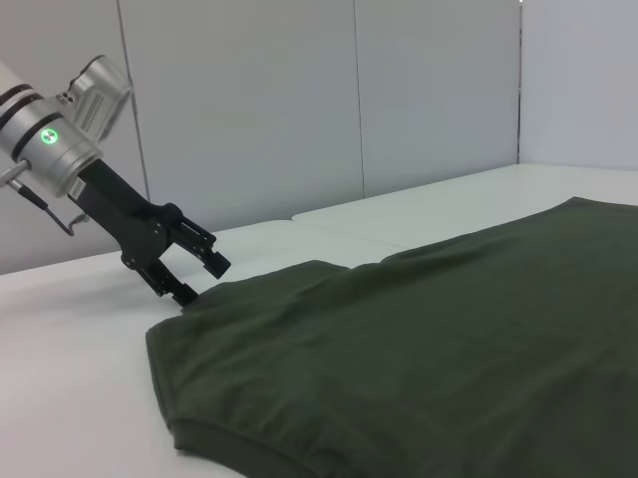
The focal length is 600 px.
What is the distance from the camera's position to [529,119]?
4.016 ft

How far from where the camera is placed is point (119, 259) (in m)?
0.773

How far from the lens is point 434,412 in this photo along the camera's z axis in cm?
35.9

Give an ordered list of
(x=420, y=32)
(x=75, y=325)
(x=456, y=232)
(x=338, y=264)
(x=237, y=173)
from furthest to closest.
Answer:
1. (x=420, y=32)
2. (x=237, y=173)
3. (x=456, y=232)
4. (x=338, y=264)
5. (x=75, y=325)

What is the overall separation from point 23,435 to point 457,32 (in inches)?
38.88

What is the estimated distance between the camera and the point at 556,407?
14.06 inches

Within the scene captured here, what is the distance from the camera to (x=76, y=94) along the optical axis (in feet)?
1.941

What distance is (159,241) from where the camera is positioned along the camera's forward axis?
570 millimetres

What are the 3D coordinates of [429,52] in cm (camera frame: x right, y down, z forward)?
(18.7, -33.8, 108.9)

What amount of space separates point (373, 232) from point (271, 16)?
37.2 cm

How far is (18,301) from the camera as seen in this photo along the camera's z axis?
0.634 metres

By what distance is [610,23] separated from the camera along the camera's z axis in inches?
41.40

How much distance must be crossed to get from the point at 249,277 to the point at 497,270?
25.9cm

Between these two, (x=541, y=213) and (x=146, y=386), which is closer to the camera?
(x=146, y=386)

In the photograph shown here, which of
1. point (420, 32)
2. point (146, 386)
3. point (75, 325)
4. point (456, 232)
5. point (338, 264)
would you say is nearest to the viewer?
point (146, 386)

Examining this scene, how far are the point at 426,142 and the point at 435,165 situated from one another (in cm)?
5.1

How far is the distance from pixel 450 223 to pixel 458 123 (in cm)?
39.8

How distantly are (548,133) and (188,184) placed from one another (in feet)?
2.370

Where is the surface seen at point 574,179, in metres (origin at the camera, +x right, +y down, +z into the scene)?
(0.433, -0.105, 1.055)

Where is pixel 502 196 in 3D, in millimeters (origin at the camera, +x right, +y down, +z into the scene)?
(284, -70, 968)

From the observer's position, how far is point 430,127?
1.127m

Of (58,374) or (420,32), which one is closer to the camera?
(58,374)

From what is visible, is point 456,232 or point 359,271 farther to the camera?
point 456,232
